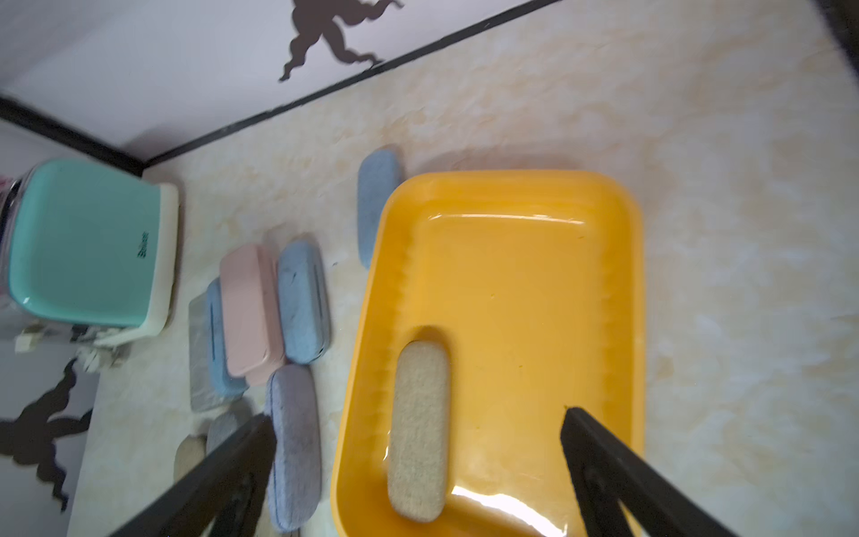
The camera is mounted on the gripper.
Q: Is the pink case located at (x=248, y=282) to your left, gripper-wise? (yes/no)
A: Yes
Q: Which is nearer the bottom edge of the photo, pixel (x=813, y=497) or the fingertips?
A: Pixel (x=813, y=497) is closer to the bottom edge than the fingertips.
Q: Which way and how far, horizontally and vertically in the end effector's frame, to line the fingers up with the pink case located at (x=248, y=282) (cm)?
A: Move 24.0 centimeters left and 12.2 centimeters down.
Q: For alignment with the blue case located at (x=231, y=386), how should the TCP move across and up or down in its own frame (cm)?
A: Move 25.3 centimeters left and 22.8 centimeters down.
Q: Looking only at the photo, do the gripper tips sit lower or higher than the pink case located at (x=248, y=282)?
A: In the photo, the gripper tips appear lower than the pink case located at (x=248, y=282).
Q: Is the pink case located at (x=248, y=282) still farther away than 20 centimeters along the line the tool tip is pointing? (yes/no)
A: Yes
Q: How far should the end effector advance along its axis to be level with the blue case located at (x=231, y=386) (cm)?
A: Looks like 22.2 centimeters.
